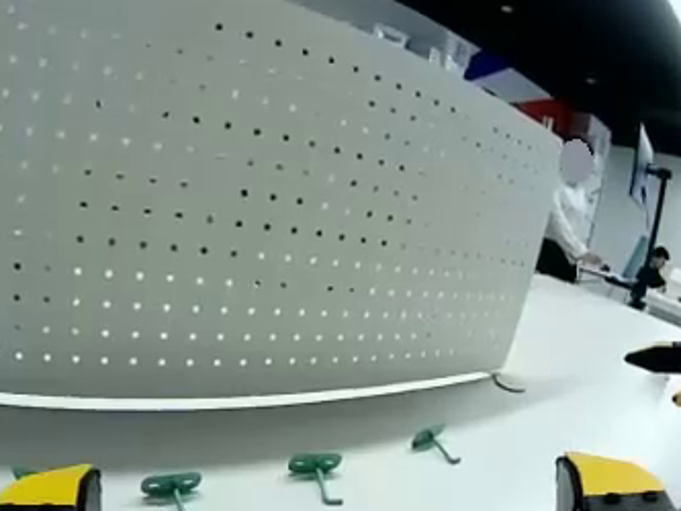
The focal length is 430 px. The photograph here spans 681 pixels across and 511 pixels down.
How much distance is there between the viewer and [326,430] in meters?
0.393

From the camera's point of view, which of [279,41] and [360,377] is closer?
[279,41]

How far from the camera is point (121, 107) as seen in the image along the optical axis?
0.278 metres

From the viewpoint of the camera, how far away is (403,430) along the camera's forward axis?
0.422m

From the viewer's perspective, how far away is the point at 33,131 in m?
0.247

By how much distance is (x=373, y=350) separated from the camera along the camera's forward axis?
0.469 meters

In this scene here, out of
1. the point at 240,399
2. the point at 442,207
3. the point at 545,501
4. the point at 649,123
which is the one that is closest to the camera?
the point at 545,501

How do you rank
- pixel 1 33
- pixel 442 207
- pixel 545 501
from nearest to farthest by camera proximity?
pixel 1 33 < pixel 545 501 < pixel 442 207

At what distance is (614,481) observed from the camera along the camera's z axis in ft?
0.239

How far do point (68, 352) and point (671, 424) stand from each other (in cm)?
81.7

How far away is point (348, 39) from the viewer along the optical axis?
13.99 inches

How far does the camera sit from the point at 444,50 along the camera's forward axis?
273.8 centimetres

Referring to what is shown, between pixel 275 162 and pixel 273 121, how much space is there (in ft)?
0.114

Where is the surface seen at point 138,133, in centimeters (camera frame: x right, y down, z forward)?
(-15.1, -9.2, 29.0)

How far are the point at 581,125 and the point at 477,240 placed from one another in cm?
524.9

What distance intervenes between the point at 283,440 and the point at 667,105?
5204 mm

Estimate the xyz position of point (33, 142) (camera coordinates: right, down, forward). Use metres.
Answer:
(-0.222, -0.085, 0.249)

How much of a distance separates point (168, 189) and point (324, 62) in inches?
6.70

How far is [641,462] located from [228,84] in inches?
24.12

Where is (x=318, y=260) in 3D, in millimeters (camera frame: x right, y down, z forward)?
(-21, 5, 402)

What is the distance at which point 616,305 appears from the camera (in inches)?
63.99

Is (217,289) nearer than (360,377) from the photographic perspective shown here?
Yes

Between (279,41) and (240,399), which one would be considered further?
(240,399)
